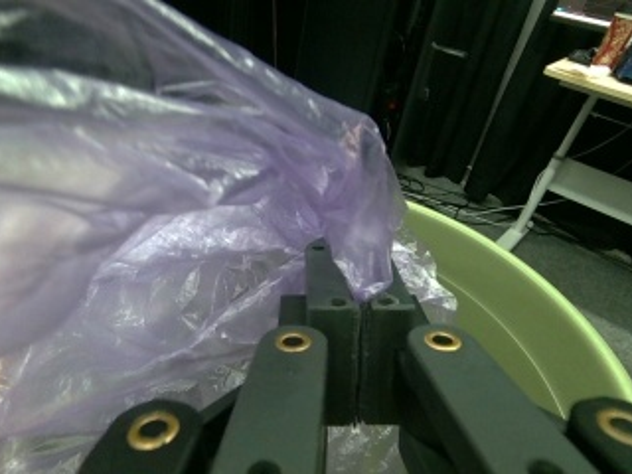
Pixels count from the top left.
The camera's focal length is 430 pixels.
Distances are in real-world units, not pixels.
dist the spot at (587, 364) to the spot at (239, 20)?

About 1.43 m

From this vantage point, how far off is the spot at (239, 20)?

About 1.35 m

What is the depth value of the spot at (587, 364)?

About 0.18 m

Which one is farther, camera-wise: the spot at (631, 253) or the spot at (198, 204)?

The spot at (631, 253)

